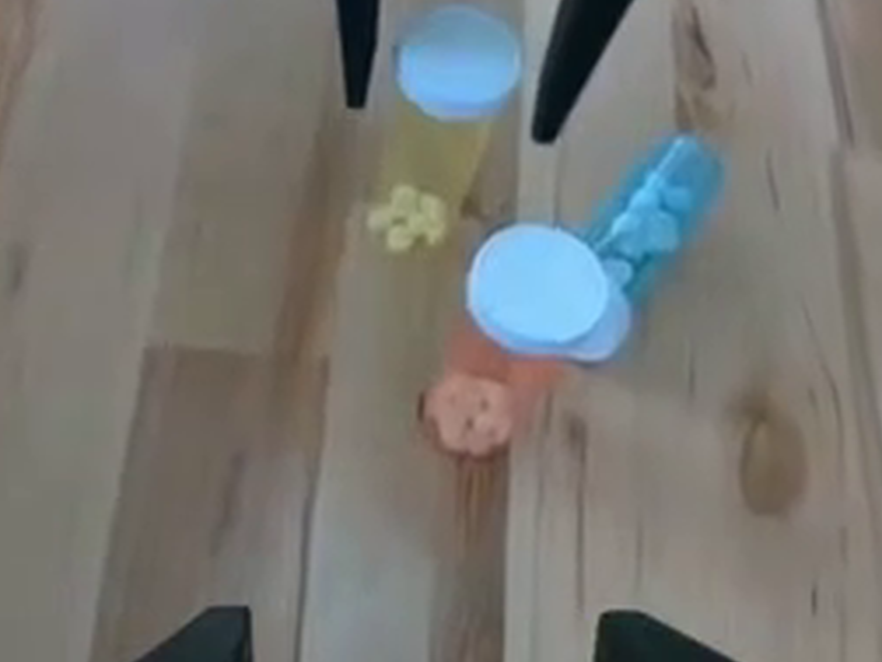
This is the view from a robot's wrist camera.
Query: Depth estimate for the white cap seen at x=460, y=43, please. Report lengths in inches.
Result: The camera is 9.3 inches from the white cap seen at x=460, y=43.
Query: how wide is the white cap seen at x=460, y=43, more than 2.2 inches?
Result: nope
